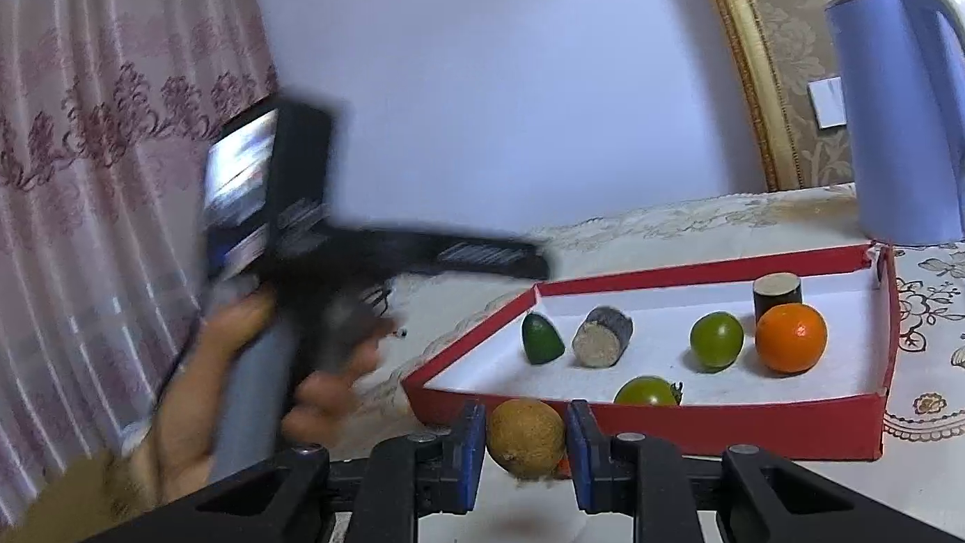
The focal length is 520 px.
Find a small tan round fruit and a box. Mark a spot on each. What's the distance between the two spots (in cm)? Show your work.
Small tan round fruit: pixel (524, 429), depth ≈ 13.5 cm
Box: pixel (822, 413), depth ≈ 18.8 cm
Gap in the image plane ≈ 12.6 cm
Depth gap = 18.8 − 13.5 = 5.3 cm
Distance = √(gap in the image plane² + depth gap²) = √(12.6² + 5.3²) = 13.7 cm
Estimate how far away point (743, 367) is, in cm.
29.9
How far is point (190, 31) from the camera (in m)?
1.130
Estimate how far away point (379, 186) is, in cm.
139.5
